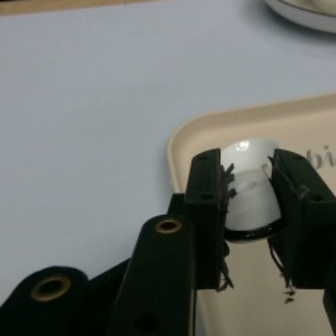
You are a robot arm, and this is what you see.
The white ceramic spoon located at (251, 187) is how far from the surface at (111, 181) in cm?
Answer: I'd say 12.5 cm.
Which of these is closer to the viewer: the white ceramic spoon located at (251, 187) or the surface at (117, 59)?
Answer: The nearer one is the white ceramic spoon located at (251, 187).
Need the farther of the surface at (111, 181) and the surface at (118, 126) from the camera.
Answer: It's the surface at (118, 126).
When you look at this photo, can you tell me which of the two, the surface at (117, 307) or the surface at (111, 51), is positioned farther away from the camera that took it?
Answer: My answer is the surface at (111, 51).
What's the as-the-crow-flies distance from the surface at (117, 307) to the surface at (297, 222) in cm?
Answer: My estimate is 4.7 cm.
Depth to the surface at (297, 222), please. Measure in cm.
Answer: 7.6 cm, roughly.
